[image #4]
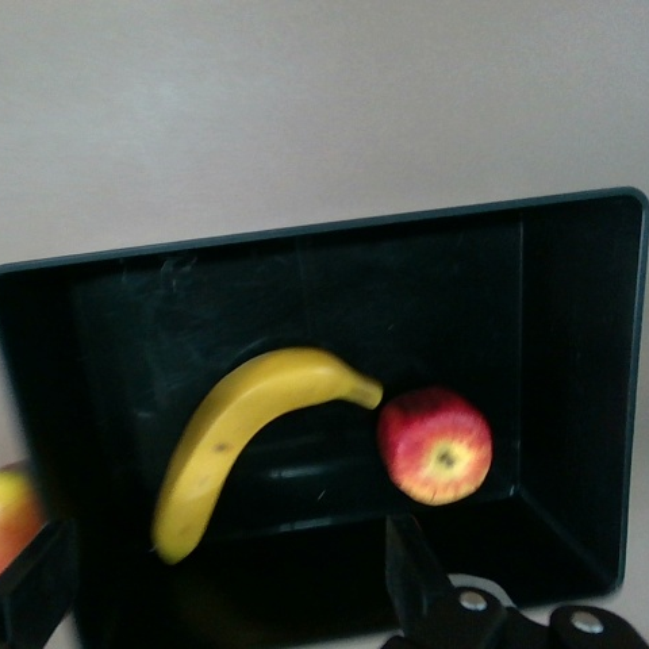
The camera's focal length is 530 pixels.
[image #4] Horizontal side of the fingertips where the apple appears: right
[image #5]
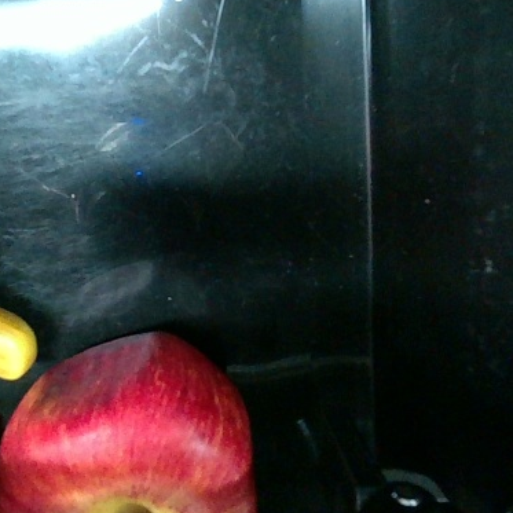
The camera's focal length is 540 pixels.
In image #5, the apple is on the left.
